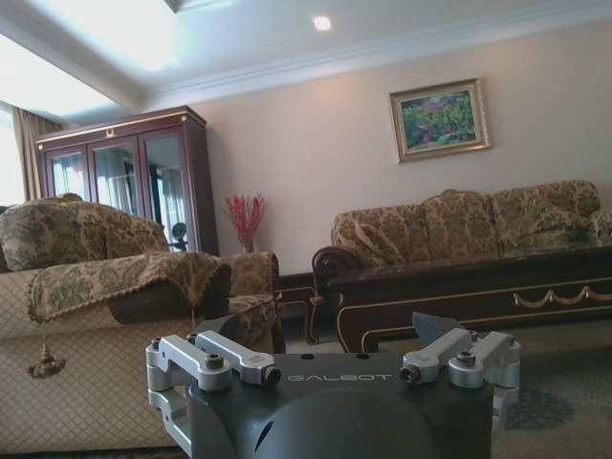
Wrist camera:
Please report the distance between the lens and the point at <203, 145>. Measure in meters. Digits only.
3.52

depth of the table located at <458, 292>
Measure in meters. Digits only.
1.28

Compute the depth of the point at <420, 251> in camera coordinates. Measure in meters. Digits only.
2.94

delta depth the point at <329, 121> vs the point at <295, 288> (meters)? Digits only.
0.84

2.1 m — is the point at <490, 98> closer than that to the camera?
no

